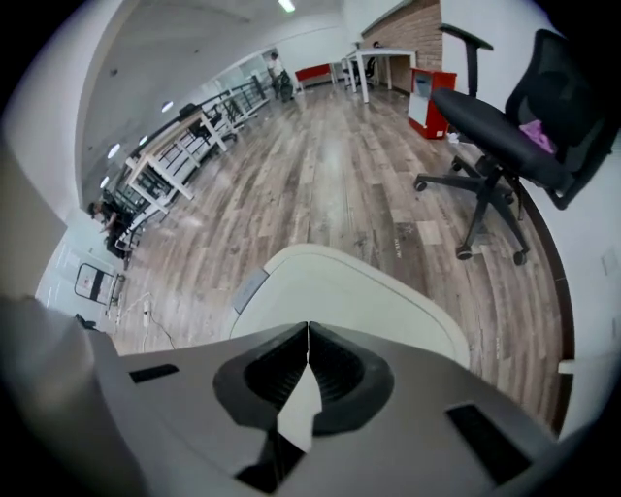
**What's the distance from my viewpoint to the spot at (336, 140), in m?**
1.044 m

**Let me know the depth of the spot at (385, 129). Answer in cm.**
95.7 cm

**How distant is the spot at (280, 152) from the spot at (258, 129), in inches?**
57.0 in

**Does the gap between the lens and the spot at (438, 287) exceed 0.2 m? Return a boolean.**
true

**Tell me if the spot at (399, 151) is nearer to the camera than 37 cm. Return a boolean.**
false

